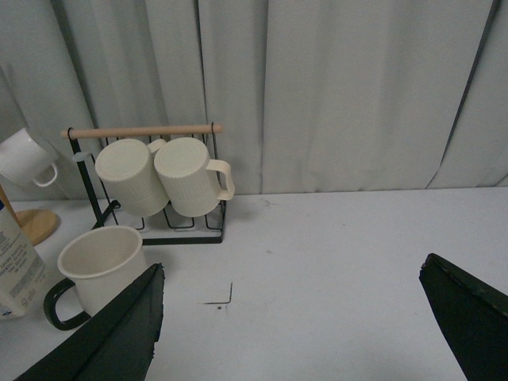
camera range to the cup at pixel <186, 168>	42.0cm
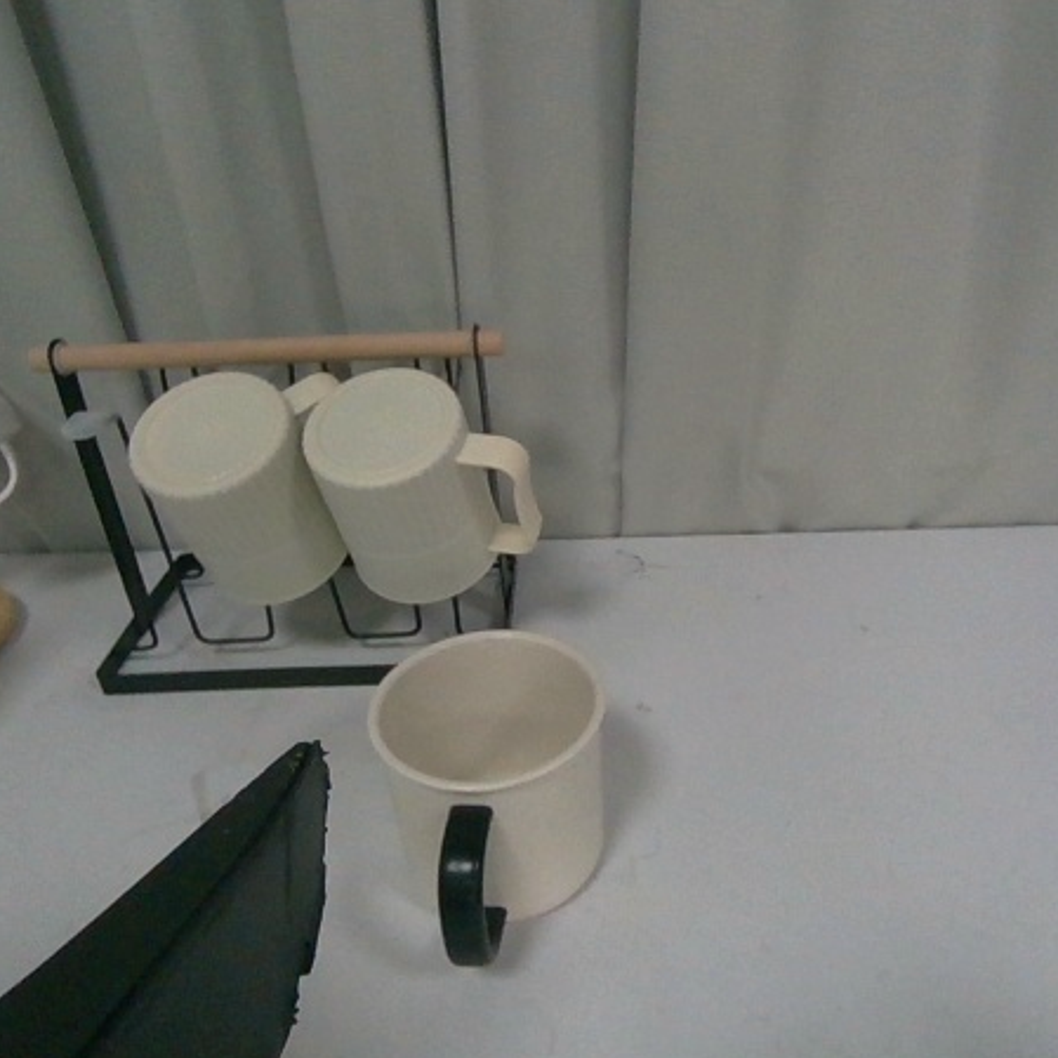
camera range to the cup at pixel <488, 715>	43.8cm
